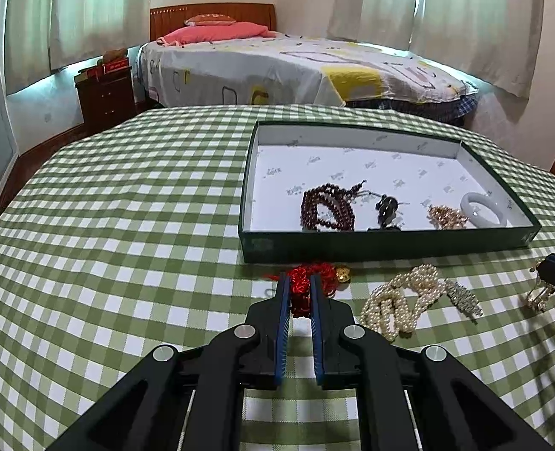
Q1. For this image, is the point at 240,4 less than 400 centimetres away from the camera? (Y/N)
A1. Y

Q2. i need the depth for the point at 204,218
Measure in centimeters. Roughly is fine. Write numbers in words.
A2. Twenty-four centimetres

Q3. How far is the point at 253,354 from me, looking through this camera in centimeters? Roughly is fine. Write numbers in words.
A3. Seven centimetres

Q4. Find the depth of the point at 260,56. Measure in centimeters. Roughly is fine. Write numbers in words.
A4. Sixty-five centimetres

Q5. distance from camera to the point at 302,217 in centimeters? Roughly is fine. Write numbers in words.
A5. Twenty-three centimetres

